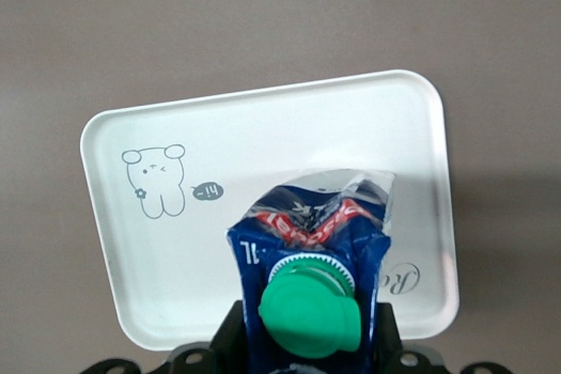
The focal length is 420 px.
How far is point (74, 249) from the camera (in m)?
0.391
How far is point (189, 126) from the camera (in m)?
0.356
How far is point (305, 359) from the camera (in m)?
0.140
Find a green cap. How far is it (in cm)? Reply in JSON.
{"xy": [310, 313], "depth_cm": 13.1}
